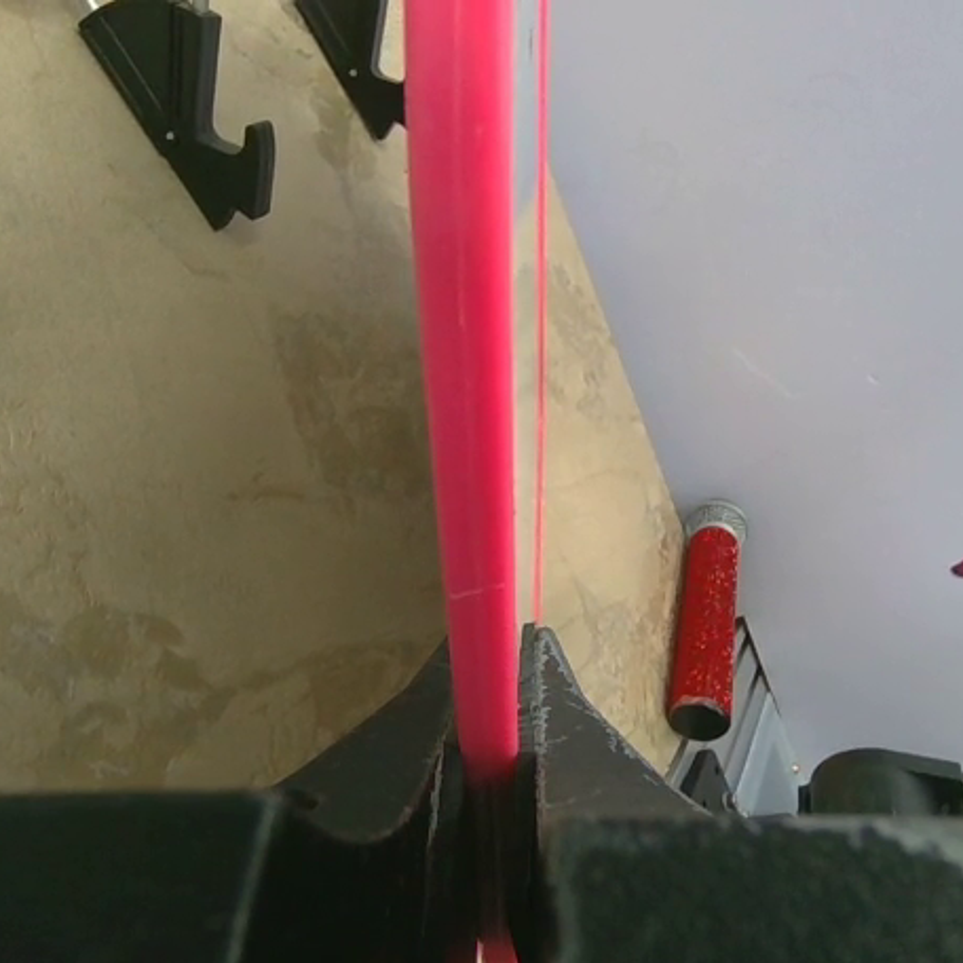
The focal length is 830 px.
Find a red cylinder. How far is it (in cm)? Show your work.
Pixel: (704, 638)
Endpoints: (679, 618), (733, 622)
Apparent span = sqrt((733 - 679)^2 + (622 - 618)^2) = 54 px
Physical span: about 3.8 cm
Distance from the camera = focal length * physical span / apparent span = 830 * 3.8 / 54 = 58.4 cm
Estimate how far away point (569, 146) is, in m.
0.655
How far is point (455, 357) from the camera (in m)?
0.061
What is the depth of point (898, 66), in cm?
56.9
